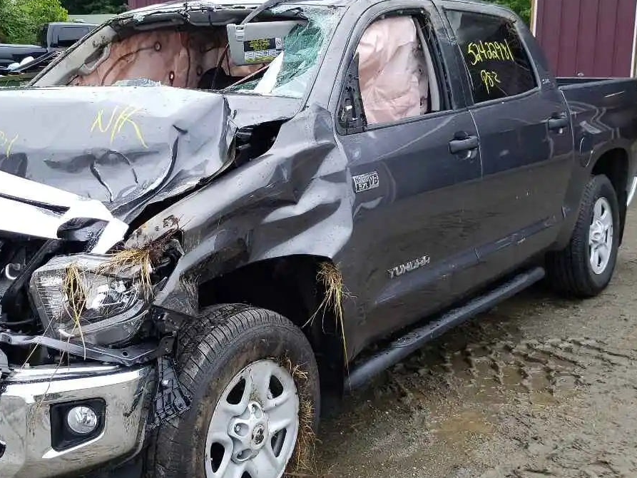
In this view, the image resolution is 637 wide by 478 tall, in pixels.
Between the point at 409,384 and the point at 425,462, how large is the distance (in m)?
0.83

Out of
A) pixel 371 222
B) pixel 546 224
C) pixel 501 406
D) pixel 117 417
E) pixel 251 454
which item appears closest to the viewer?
pixel 117 417

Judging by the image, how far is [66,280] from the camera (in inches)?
95.8

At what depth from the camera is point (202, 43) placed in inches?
178

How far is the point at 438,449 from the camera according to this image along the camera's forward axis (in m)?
3.69

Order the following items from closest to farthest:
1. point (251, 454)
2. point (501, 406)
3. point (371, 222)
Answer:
point (251, 454) < point (371, 222) < point (501, 406)

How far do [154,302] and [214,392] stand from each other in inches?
14.1

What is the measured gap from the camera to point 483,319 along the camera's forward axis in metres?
5.41

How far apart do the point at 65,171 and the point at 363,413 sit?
1.89 m

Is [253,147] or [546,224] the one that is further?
[546,224]

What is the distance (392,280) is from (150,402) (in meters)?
1.38

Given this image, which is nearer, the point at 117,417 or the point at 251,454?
the point at 117,417

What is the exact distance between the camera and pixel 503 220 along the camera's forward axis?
14.8ft

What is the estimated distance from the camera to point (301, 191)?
319 centimetres

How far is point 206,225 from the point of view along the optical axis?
8.98ft

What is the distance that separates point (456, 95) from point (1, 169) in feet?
7.35

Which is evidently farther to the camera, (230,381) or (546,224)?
(546,224)

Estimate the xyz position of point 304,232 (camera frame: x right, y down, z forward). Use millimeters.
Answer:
(-50, -20, 3177)

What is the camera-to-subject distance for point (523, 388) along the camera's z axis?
4.36 meters

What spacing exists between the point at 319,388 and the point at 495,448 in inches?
34.4

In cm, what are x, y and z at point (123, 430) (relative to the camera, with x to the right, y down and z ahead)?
(-55, 54, 248)

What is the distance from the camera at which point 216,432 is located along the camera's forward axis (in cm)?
278

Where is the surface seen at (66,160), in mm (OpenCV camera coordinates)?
(-811, -254, 2836)
